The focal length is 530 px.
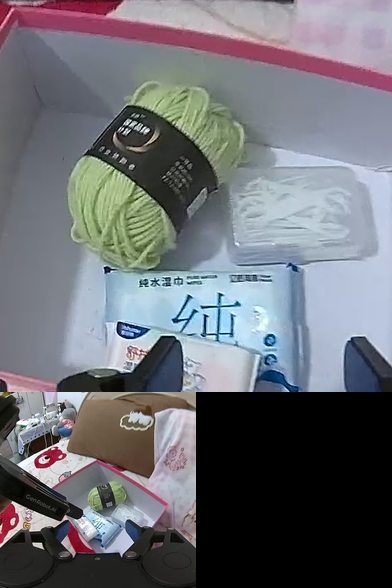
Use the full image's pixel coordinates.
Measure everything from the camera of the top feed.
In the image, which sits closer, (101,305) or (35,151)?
(101,305)

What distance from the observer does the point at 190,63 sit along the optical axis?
0.323m

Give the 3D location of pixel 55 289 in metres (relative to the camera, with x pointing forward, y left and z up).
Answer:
(0.340, 0.093, -0.060)

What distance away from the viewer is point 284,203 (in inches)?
13.65

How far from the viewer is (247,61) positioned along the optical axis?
31.4 cm

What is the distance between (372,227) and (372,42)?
0.133 metres

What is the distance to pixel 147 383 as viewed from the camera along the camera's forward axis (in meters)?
0.105

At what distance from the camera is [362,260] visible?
1.194 ft

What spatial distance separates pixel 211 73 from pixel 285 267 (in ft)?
0.438

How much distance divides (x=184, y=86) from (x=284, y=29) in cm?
14.9

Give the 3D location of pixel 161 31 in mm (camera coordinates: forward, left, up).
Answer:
(304, 22, 96)

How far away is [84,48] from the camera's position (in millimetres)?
325

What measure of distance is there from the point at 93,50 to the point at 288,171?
0.493 feet

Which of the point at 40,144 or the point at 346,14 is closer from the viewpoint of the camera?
the point at 346,14

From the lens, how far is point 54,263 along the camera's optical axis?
1.141 feet

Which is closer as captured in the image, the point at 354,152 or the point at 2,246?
the point at 2,246

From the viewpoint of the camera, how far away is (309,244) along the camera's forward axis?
339mm
